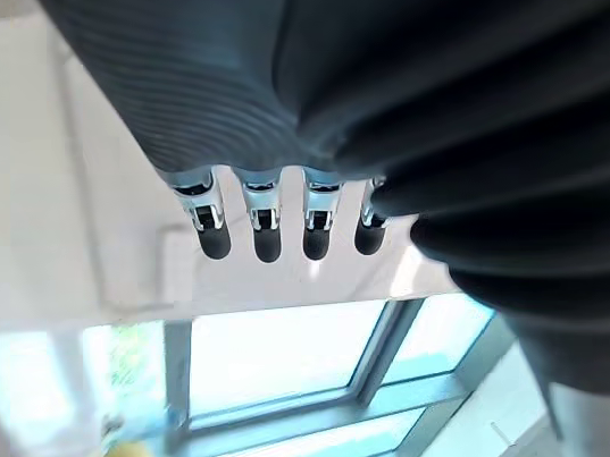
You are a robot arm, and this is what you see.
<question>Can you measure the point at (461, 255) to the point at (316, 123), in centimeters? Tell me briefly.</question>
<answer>That's roughly 3.6 centimeters.</answer>
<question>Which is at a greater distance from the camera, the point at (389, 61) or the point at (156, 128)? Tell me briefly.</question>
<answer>The point at (156, 128) sits farther back.</answer>
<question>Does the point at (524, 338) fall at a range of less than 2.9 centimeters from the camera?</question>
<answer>No</answer>
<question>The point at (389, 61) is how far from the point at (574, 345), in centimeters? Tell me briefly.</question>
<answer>About 6.4 centimeters, straight-line.</answer>
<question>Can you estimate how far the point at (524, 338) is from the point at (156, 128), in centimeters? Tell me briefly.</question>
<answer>It comes to 9.1 centimeters.</answer>
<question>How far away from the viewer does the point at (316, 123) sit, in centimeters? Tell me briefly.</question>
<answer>About 6.2 centimeters from the camera.</answer>
